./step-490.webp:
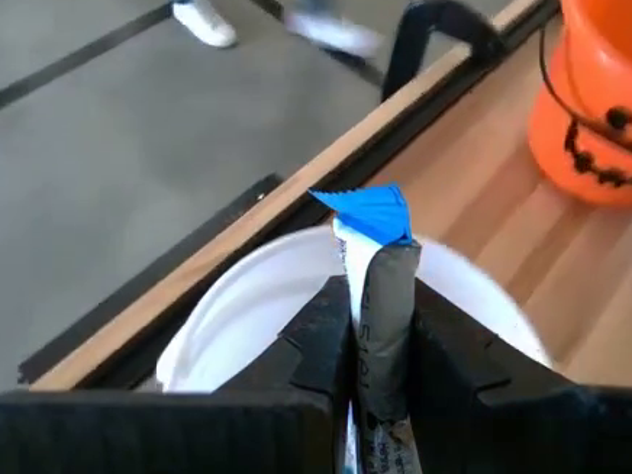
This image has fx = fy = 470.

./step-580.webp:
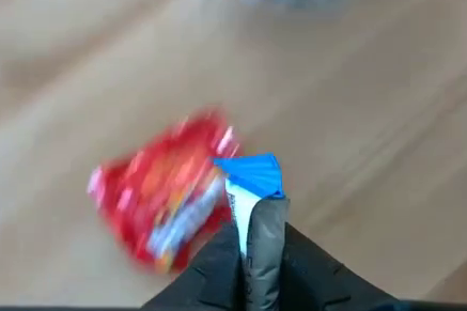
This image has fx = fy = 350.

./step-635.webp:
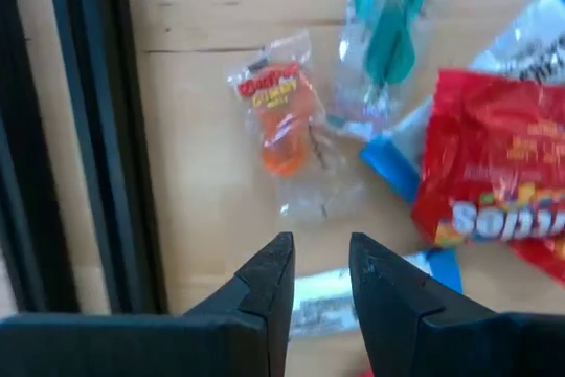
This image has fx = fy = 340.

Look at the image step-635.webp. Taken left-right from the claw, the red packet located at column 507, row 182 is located 7 centimetres right.
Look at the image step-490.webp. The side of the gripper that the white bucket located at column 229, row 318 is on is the left.
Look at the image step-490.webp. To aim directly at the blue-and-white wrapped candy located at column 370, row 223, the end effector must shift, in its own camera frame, up.
